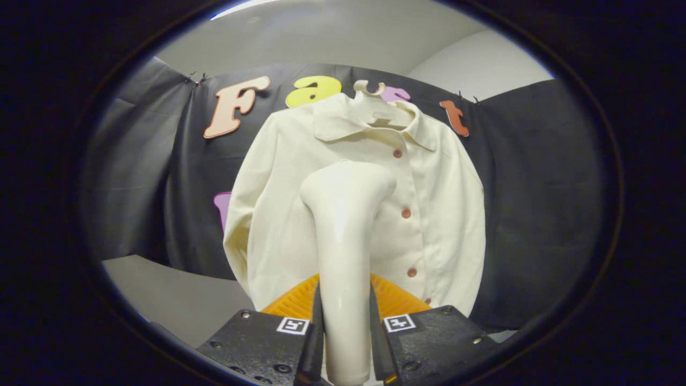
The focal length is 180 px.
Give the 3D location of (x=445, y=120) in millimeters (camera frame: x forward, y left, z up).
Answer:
(750, -538, 491)

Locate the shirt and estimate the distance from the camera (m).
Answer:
[440, 215], 0.239 m

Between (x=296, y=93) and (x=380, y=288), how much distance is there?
0.759m

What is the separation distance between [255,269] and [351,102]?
322 mm

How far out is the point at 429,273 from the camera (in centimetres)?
21.3

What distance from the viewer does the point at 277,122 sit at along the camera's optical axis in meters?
0.232

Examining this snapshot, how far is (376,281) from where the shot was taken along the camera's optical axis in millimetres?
120

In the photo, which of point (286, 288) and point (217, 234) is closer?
point (286, 288)

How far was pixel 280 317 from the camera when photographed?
65mm

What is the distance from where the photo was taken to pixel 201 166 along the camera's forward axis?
18.45 inches

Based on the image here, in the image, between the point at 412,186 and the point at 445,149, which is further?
the point at 445,149

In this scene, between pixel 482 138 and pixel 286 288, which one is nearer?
pixel 286 288

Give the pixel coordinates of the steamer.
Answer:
[343, 241]

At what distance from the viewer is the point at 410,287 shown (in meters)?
0.201

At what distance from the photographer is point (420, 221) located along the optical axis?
0.750 feet

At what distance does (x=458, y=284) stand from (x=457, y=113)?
1.080 metres

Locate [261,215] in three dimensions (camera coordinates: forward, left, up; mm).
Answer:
(186, 97, -21)

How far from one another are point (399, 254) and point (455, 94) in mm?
1382

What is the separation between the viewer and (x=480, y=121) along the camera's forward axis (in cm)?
79.7
